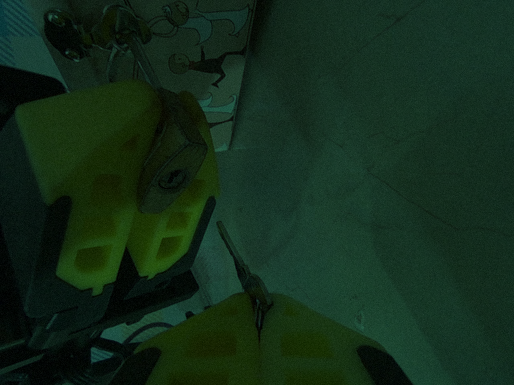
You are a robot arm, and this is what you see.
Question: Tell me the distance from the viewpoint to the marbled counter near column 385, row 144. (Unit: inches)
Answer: ~3 in

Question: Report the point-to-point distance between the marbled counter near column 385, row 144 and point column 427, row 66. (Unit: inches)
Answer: ~1 in

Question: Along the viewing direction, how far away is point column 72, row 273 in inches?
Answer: ~4 in

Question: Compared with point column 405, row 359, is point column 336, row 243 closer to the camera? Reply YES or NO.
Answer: NO

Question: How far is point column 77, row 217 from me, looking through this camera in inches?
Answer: ~3 in

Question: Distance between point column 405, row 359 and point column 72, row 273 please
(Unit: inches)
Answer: ~4 in

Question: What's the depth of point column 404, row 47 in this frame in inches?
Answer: ~3 in

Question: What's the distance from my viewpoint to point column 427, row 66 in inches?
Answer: ~3 in

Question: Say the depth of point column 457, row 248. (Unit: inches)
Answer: ~3 in

